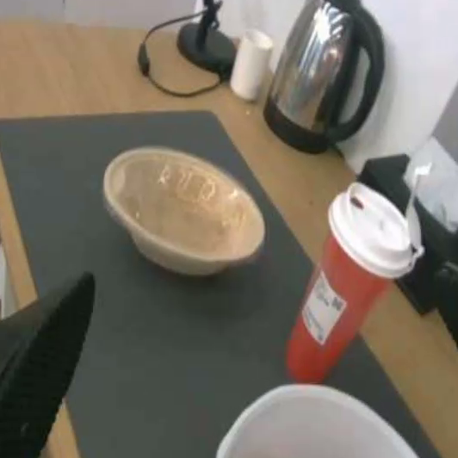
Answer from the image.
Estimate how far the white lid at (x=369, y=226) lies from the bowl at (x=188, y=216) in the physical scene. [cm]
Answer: 27.1cm
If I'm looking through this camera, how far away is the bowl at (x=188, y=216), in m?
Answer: 0.597m
